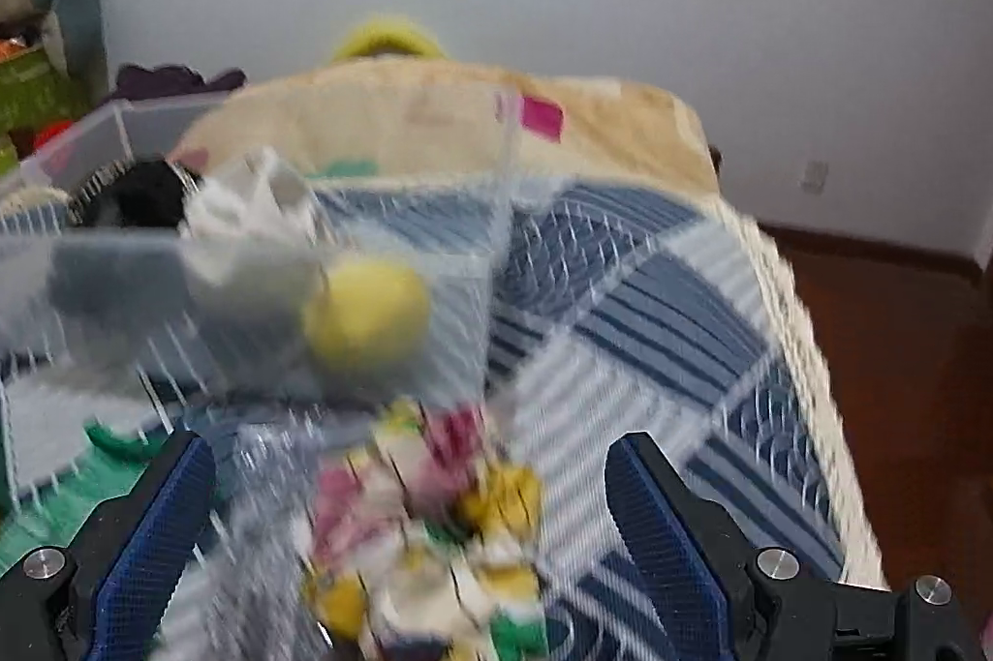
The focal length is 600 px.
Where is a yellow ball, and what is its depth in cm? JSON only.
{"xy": [366, 318], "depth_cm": 19.1}
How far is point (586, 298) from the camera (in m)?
0.24
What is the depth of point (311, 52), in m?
1.54
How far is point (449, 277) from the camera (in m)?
0.17
